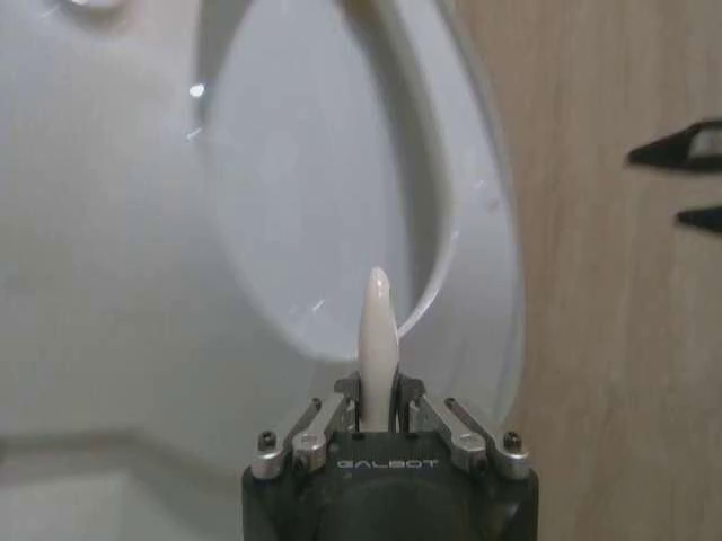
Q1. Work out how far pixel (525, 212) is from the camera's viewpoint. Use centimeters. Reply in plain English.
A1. The z-distance from the camera to pixel (525, 212) is 71.1 cm.

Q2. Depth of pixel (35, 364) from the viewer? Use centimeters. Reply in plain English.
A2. From the lens, pixel (35, 364) is about 15.6 cm away.

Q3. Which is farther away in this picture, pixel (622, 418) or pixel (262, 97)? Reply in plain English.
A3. Of pixel (622, 418) and pixel (262, 97), the camera is farther from pixel (622, 418).

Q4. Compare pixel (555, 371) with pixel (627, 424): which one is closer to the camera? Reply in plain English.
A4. Of the two, pixel (555, 371) and pixel (627, 424), the one nearest the camera is pixel (627, 424).

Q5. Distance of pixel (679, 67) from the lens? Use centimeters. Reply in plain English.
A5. The camera is separated from pixel (679, 67) by 53.0 cm.

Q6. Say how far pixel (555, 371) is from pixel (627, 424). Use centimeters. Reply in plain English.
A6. The distance separating pixel (555, 371) and pixel (627, 424) is roughly 11.8 cm.

